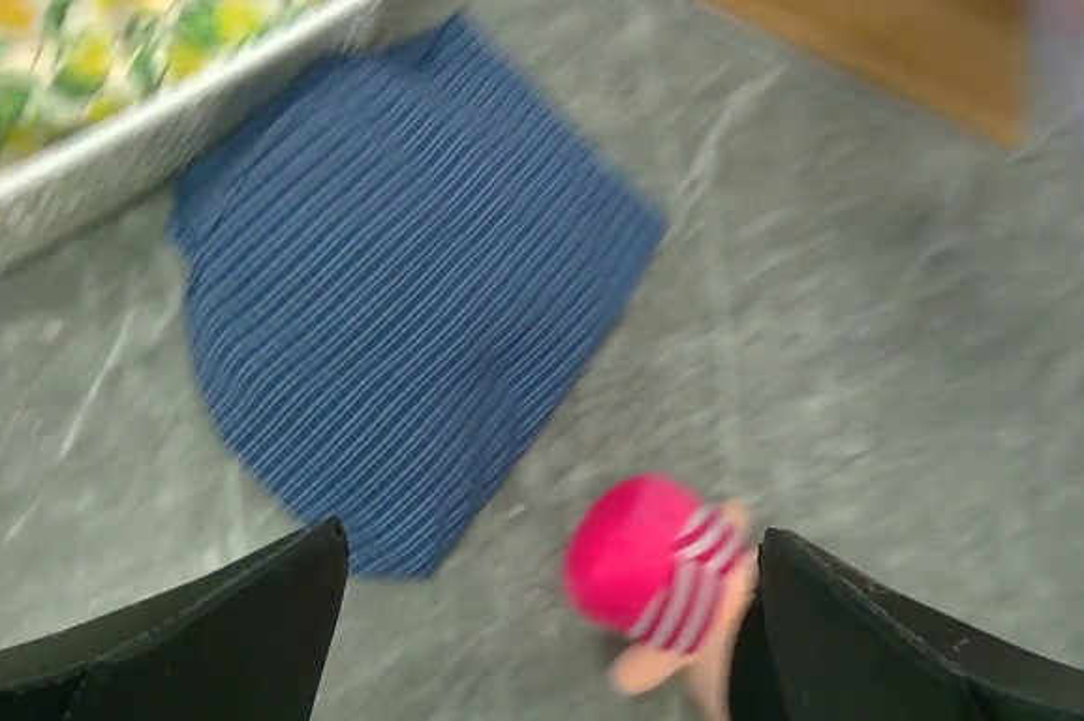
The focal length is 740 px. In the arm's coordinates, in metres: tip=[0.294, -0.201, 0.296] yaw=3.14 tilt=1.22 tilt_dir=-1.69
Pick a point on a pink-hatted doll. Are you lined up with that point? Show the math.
Pink-hatted doll: at (662, 564)
Spot straight below the gripper: (412, 637)
Gap right in the image ≈ 0.114 m
Gap up in the image ≈ 0.035 m
Image right, in the arm's axes = (cos(yaw), sin(yaw)) = (cos(3.14), sin(3.14)) = (-1.000, 0.002)
Image up, in the arm's axes = (-sin(yaw), cos(yaw)) = (-0.002, -1.000)
Move = gap right × image right + gap up × image up = 0.114 × (-1.000, 0.002) + 0.035 × (-0.002, -1.000) = (-0.114, -0.035) m
Goal = tip + move = (0.294, -0.201) + (-0.114, -0.035) = (0.180, -0.236) m
Length of the move = √((-0.114)² + (-0.035)²) = 0.119 m
Lined up (within 0.02 m)? 0.119 ≥ 0.02, so no
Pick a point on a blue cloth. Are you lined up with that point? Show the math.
Blue cloth: at (416, 254)
Spot straight below the gripper: (412, 637)
Gap right in the image ≈ -0.020 m
Gap up in the image ≈ 0.199 m
Image right, in the arm's axes = (cos(yaw), sin(yaw)) = (cos(3.14), sin(3.14)) = (-1.000, 0.002)
Image up, in the arm's axes = (-sin(yaw), cos(yaw)) = (-0.002, -1.000)
Move = gap right × image right + gap up × image up = -0.020 × (-1.000, 0.002) + 0.199 × (-0.002, -1.000) = (0.020, -0.199) m
Goal = tip + move = (0.294, -0.201) + (0.020, -0.199) = (0.314, -0.400) m
Length of the move = √(0.020² + (-0.199)²) = 0.200 m
Lined up (within 0.02 m)? 0.200 ≥ 0.02, so no
